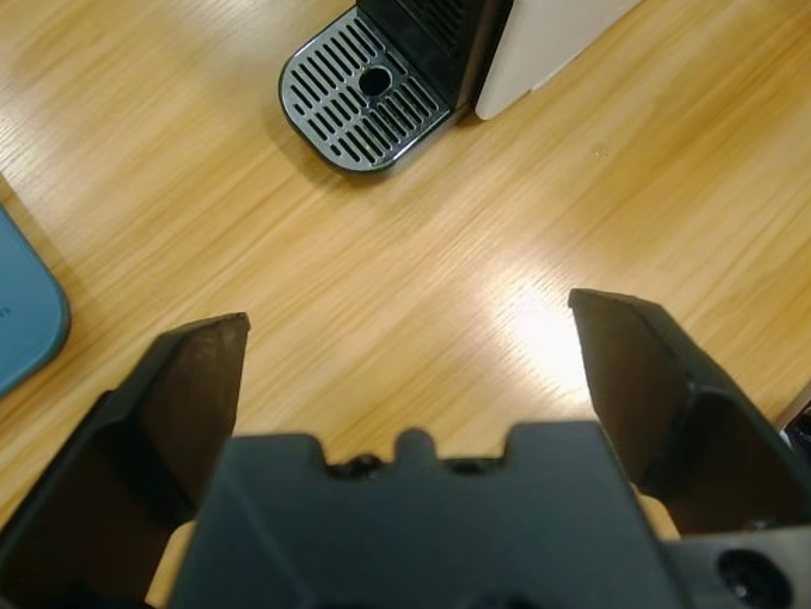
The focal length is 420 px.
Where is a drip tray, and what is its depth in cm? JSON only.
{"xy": [354, 99], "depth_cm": 24.0}
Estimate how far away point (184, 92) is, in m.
0.257
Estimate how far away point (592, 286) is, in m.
0.269
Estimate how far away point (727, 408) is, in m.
0.072
